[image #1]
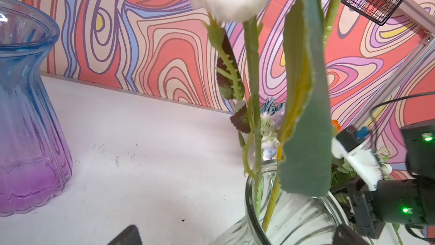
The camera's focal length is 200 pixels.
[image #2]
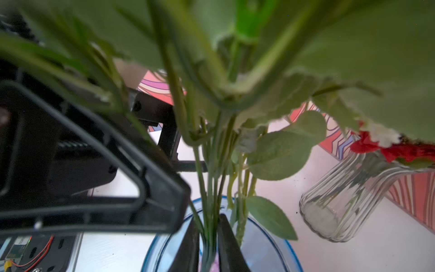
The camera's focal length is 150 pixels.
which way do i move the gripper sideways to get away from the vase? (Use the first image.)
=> Right
